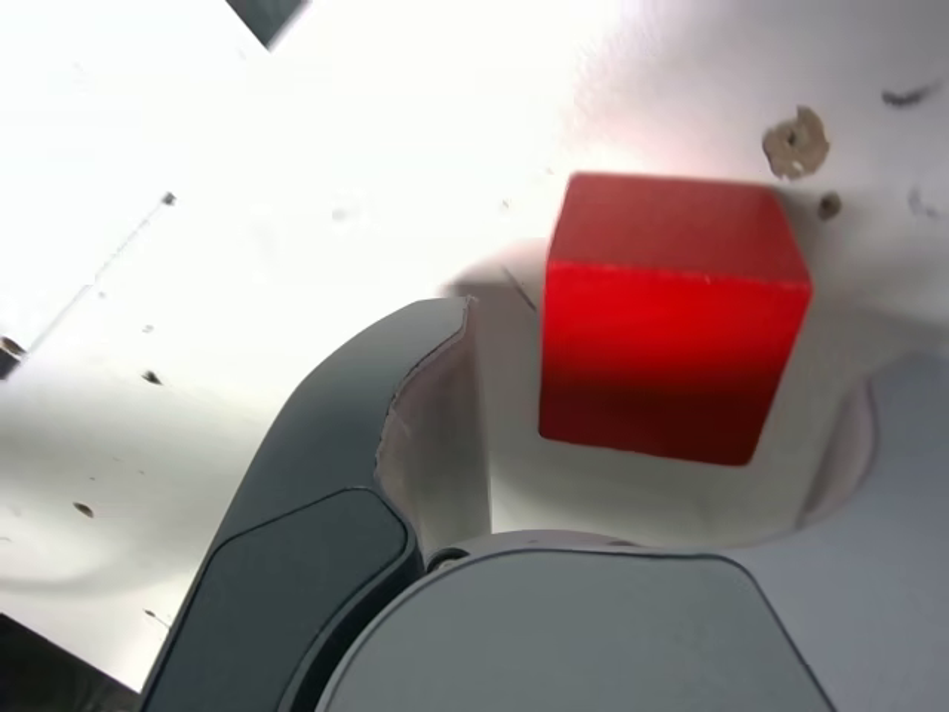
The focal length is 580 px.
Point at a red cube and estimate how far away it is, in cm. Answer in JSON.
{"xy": [676, 289], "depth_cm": 8.9}
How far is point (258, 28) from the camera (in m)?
0.119
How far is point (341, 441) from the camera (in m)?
0.083
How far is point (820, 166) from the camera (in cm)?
10.9
